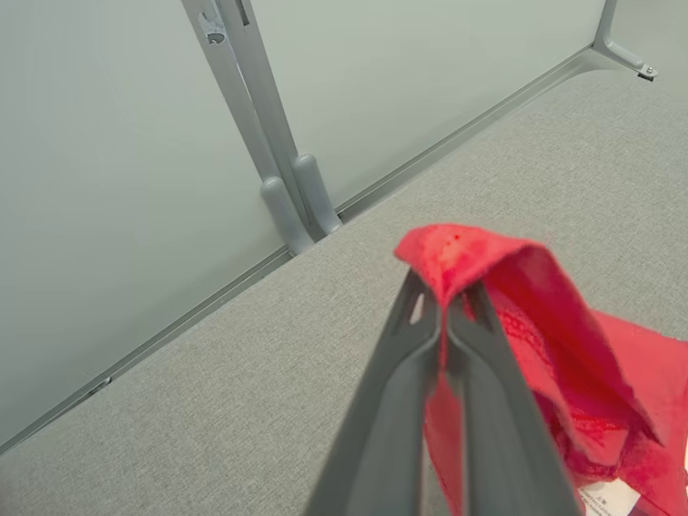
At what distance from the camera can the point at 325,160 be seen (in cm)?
77.5

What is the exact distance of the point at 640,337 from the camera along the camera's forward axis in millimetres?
345

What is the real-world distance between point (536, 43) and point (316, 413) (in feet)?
3.016

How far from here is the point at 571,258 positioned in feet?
1.344

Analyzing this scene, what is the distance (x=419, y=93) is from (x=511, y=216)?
0.437 metres

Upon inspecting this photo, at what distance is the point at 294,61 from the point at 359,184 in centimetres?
29.0

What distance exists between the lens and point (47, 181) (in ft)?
1.773

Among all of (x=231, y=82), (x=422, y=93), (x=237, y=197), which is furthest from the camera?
(x=422, y=93)

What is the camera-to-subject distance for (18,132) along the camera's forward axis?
0.494m

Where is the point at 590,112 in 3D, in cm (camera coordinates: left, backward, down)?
(-32.7, -53.9, -19.6)

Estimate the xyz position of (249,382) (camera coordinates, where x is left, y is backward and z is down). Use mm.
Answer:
(78, -404, 106)

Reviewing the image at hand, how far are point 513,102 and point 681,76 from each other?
644 mm

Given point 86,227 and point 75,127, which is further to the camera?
point 86,227

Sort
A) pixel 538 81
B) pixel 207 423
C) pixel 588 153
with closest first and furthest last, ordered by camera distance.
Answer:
pixel 207 423 < pixel 588 153 < pixel 538 81

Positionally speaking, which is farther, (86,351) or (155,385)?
(86,351)

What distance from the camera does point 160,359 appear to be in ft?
1.473

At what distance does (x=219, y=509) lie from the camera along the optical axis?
34.8 centimetres

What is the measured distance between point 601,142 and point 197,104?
505 millimetres

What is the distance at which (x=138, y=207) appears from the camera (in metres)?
0.625

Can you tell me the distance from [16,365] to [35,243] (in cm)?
19.6

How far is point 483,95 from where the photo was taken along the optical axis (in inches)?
35.98

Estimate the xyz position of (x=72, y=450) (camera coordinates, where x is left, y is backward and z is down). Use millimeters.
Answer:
(220, -409, 158)

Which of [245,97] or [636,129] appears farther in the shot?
[245,97]
